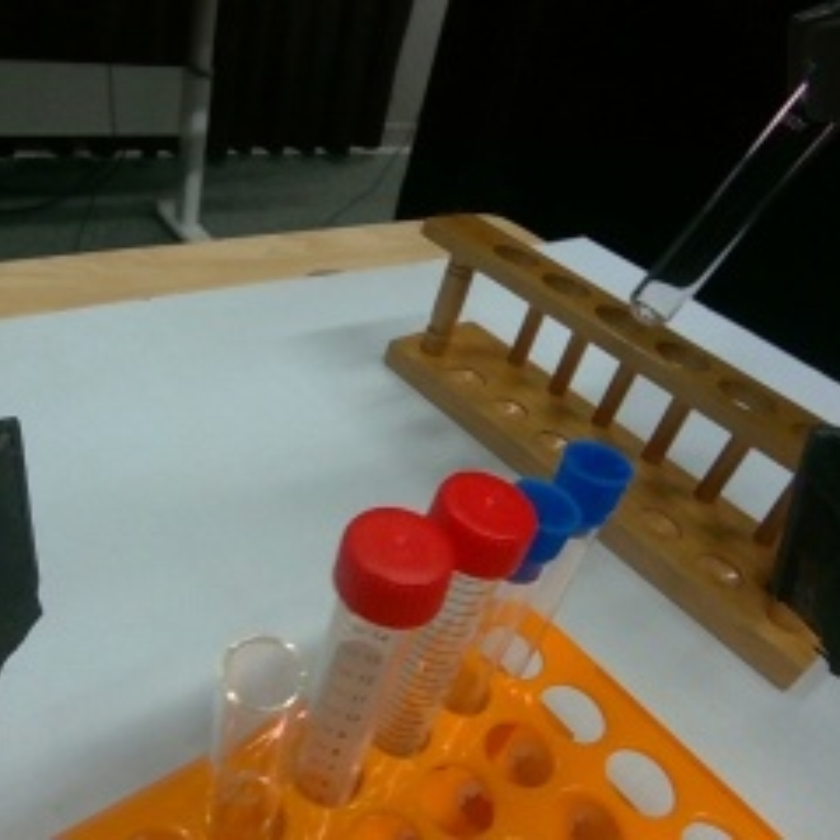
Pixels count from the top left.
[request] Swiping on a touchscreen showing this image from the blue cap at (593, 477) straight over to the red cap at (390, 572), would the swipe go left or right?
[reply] Left.
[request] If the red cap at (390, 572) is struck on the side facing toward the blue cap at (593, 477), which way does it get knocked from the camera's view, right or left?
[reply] Left.
